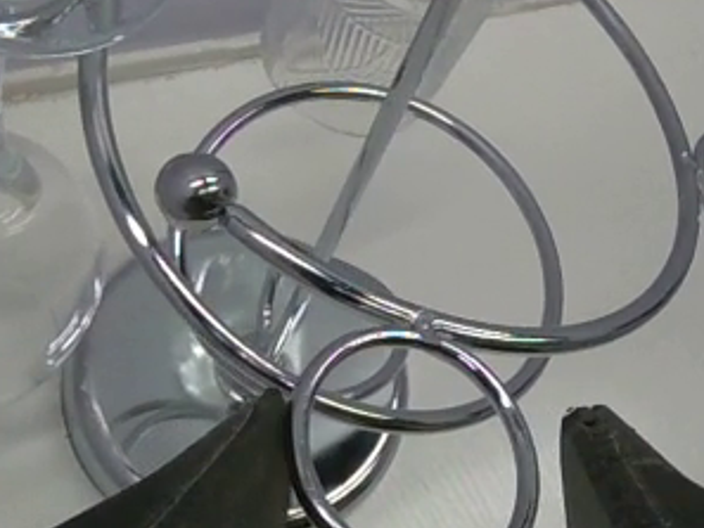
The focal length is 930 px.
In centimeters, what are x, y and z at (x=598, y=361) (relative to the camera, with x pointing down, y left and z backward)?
(5.2, -13.2, -48.3)

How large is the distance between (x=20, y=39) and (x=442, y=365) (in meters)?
0.298

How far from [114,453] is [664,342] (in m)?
0.297

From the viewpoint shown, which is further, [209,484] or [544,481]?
[544,481]

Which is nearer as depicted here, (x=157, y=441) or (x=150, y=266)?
(x=150, y=266)

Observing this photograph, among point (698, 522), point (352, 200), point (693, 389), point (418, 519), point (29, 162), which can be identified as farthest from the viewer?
point (693, 389)

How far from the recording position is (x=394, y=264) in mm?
475

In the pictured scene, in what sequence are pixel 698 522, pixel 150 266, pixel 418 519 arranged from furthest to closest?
pixel 418 519, pixel 150 266, pixel 698 522

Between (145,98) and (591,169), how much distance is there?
253mm

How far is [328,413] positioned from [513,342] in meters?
0.047

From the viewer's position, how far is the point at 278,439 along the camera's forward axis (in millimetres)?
135

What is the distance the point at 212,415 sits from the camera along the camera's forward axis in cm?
39.2

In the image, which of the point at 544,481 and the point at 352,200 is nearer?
the point at 352,200

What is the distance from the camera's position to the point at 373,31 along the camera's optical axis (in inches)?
11.85

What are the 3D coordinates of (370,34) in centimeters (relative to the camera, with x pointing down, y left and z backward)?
(-7.3, -0.7, -30.2)

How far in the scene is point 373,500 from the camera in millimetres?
412

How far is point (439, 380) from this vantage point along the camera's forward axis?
450 mm

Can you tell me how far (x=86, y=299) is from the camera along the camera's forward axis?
32.2 cm

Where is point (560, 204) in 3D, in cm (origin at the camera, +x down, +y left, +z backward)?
(-3.4, -12.0, -52.5)

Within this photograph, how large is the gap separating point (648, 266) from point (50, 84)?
0.330m

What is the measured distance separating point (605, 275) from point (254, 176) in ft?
0.655

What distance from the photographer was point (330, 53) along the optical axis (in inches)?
12.25

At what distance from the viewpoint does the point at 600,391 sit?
1.556ft
